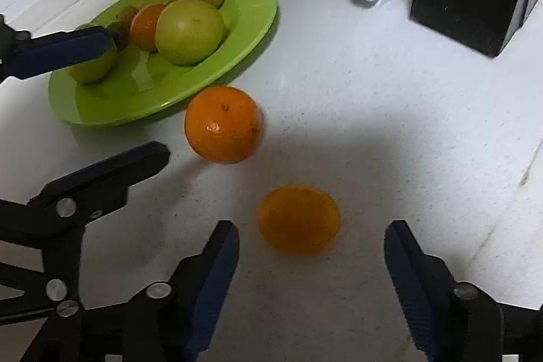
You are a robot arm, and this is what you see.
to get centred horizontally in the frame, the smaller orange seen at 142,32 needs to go right.
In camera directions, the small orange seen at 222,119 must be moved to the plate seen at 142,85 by 8.4 centimetres to the left, 3.0 centimetres up and 6.5 centimetres forward.
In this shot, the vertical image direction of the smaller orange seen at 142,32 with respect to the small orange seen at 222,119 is up.
